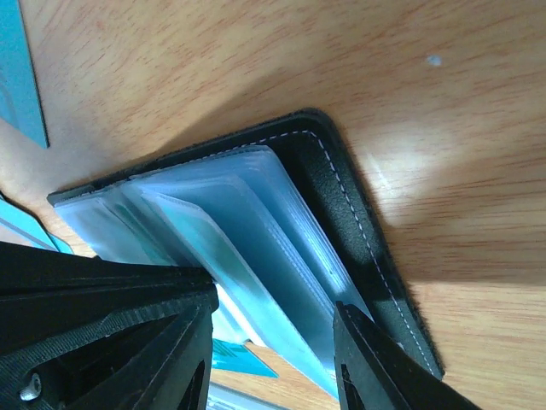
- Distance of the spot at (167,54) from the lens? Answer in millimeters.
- 76 millimeters.
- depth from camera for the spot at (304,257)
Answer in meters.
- 0.09 meters.
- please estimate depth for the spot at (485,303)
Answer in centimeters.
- 8 centimeters.
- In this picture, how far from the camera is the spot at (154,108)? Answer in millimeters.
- 90 millimeters.
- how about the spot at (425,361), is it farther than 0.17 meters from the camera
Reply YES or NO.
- NO.
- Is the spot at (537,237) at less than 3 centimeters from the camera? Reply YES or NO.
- NO.
